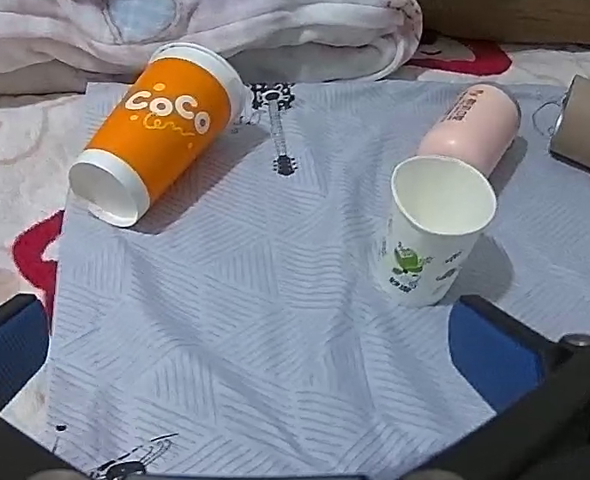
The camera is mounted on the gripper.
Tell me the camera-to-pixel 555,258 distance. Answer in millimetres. Approx. 459 millimetres.
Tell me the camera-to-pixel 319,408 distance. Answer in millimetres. Approx. 346 millimetres.
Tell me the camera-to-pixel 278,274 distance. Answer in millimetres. Approx. 419 millimetres.
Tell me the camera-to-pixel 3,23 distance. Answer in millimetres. Approx. 460 millimetres.
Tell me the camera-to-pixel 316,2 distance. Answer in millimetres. Approx. 532 millimetres.
